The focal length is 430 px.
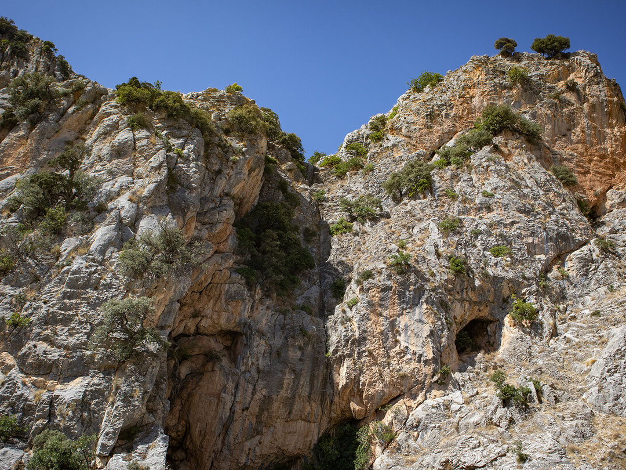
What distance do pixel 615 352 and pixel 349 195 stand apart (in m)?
20.5

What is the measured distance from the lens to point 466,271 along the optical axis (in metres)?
25.4

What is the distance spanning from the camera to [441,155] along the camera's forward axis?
32.1 meters

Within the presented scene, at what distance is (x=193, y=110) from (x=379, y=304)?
55.2ft

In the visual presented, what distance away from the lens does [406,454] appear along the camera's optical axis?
66.7 feet

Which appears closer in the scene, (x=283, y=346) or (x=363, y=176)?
(x=283, y=346)

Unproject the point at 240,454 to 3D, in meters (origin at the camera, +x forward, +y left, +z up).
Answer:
(22.80, 3.80, -11.56)

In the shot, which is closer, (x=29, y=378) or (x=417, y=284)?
(x=29, y=378)

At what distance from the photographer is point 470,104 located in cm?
3449

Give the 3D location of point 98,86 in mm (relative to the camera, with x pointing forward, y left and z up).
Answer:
(27678, 13668, 9441)

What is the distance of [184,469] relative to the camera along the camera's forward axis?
22.9 meters

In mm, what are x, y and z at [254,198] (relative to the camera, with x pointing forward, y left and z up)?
(30874, 4198, 2599)

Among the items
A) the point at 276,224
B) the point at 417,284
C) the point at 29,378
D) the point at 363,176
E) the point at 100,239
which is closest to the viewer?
the point at 29,378

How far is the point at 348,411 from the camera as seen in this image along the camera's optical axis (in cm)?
2389

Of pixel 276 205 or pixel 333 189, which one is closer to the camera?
pixel 276 205

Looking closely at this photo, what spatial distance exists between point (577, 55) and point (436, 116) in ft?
40.3

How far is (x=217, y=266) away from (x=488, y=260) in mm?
16248

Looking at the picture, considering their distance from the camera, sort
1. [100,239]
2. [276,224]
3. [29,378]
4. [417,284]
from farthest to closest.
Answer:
[276,224] > [417,284] > [100,239] > [29,378]

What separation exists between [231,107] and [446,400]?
2379cm

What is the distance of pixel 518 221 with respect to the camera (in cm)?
2668

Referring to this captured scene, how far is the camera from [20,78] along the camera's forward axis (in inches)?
1036

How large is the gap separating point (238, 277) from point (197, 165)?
22.9 feet

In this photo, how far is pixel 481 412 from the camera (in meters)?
19.9
